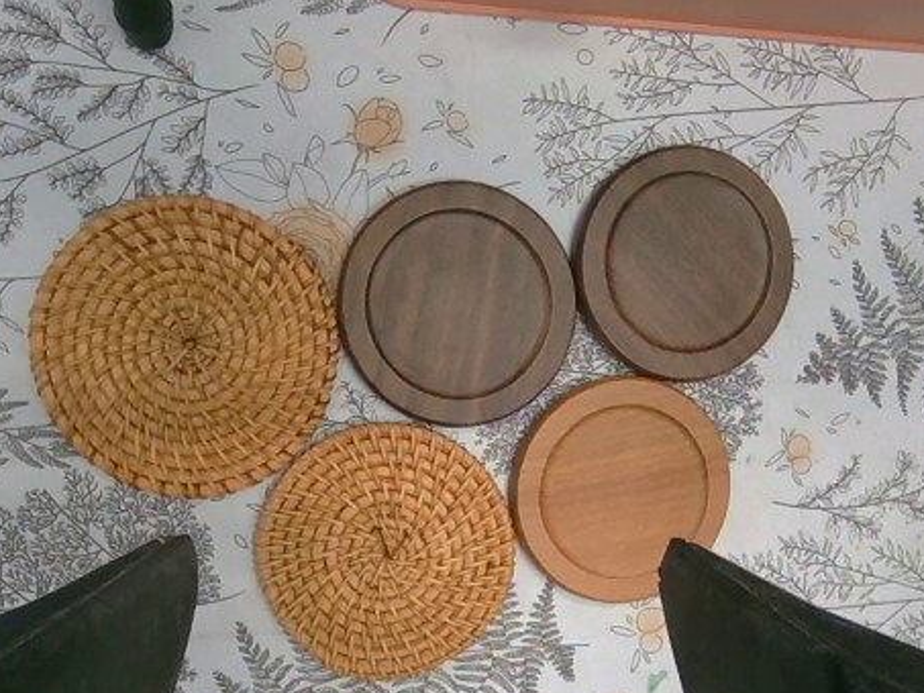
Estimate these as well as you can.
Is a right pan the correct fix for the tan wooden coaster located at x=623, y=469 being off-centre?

yes

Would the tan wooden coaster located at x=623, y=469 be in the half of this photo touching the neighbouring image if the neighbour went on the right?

yes

